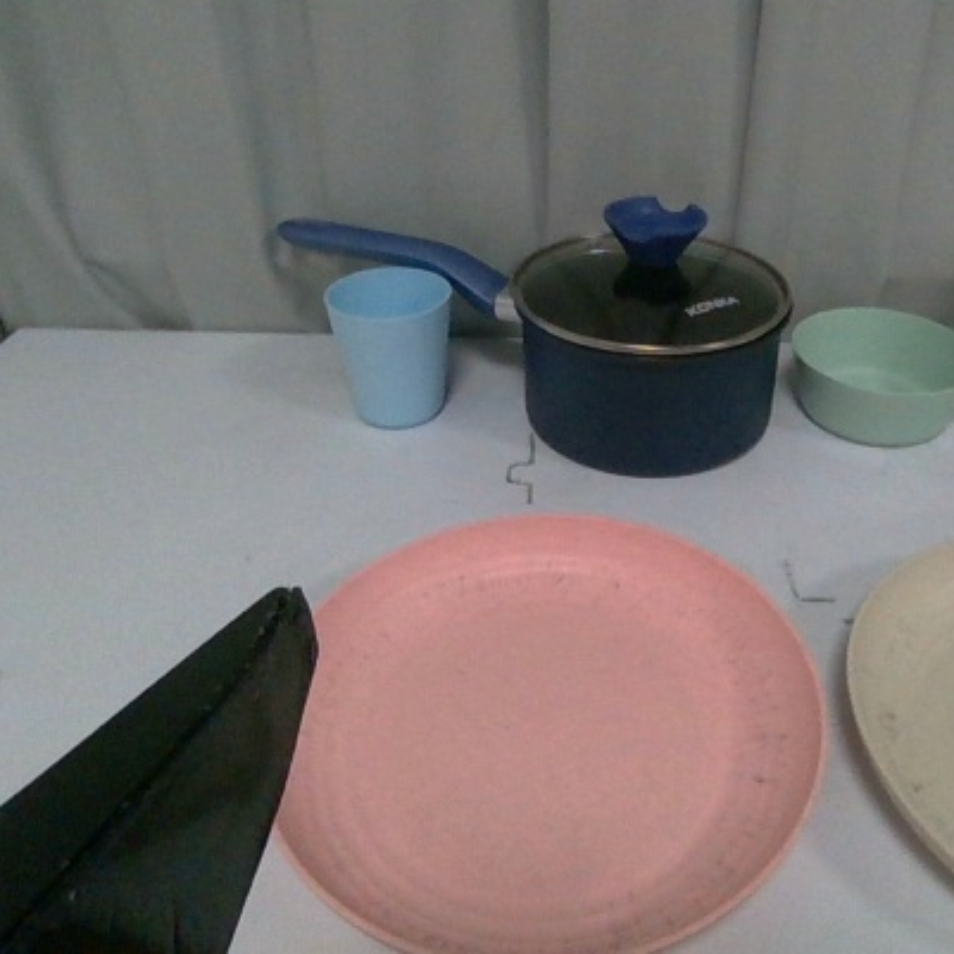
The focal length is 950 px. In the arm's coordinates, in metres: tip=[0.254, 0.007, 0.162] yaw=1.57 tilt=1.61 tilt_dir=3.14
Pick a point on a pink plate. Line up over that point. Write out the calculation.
Pink plate: pixel (560, 750)
Going straight down, the gripper lands: below the picture
Error right in the picture ≈ -0.013 m
Error up in the picture ≈ 0.200 m
Picture right, in the arm's axes = (cos(yaw), sin(yaw)) = (cos(1.57), sin(1.57)) = (0.001, 1.000)
Picture up, in the arm's axes = (-sin(yaw), cos(yaw)) = (-1.000, 0.001)
Move = error right × picture right + error up × picture up = -0.013 × (0.001, 1.000) + 0.200 × (-1.000, 0.001) = (-0.200, -0.013) m
New position = tip + move = (0.254, 0.007) + (-0.200, -0.013) = (0.054, -0.006) m
Distance to move = √((-0.200)² + (-0.013)²) = 0.200 m
Lined up to begin with (within 0.02 m)? 0.200 ≥ 0.02, so no
